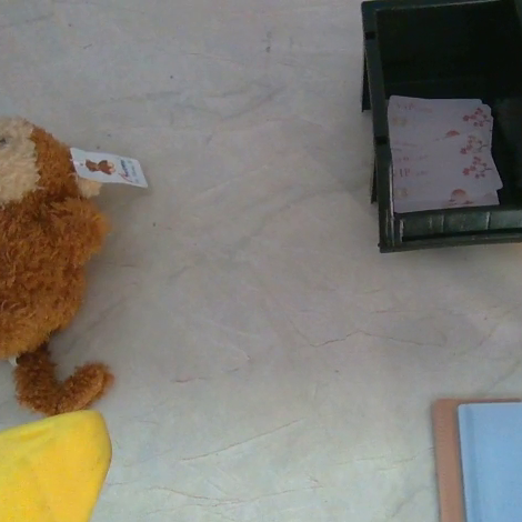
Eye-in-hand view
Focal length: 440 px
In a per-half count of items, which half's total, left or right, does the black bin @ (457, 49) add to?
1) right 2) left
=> 1)
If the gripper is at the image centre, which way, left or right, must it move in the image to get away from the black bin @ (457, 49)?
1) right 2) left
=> 2)
